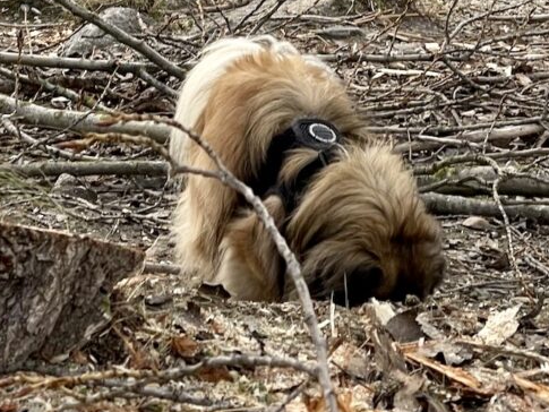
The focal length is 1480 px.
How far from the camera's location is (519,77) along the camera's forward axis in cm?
840

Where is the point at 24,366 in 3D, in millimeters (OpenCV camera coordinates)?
(-657, 421, 3883)

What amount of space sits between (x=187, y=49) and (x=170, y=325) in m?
3.47

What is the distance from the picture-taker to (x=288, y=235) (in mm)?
5845

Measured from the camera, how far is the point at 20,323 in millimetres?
3888

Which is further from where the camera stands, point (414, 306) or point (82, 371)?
point (414, 306)

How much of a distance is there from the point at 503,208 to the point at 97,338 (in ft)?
9.06

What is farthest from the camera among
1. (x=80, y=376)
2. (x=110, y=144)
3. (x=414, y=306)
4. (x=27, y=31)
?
(x=27, y=31)

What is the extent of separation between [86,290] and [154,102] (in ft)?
11.7

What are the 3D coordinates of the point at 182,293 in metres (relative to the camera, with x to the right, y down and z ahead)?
(-0.32, 0.31, 5.21)

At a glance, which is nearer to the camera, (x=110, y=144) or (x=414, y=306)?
(x=414, y=306)

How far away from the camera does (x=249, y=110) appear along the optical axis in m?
6.07

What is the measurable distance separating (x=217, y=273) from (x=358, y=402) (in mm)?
1843

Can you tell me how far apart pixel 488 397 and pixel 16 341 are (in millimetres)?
1495

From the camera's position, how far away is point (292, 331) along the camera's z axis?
192 inches

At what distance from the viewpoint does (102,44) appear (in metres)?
8.33

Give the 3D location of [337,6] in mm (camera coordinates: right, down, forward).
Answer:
(432, -1361, 10029)

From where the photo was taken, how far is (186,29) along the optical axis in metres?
9.31

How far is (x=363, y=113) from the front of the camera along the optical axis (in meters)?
6.91

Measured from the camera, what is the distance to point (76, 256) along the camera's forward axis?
3.92 meters

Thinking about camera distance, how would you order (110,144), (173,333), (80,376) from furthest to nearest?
1. (110,144)
2. (173,333)
3. (80,376)

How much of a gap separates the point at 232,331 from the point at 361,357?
433 mm

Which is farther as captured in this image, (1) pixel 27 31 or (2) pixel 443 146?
(1) pixel 27 31
